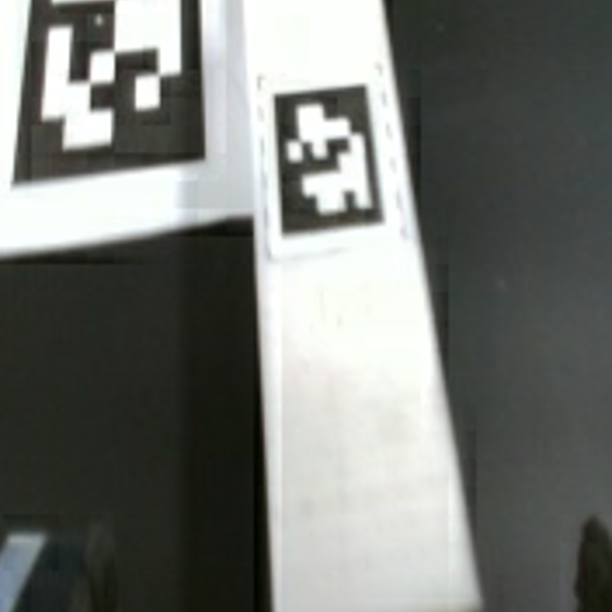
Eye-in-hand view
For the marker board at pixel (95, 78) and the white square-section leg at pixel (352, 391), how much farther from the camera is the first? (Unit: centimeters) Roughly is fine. 6 cm
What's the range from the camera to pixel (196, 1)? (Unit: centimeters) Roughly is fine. 16 cm
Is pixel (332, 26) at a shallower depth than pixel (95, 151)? yes
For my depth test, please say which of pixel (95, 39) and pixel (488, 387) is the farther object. pixel (95, 39)
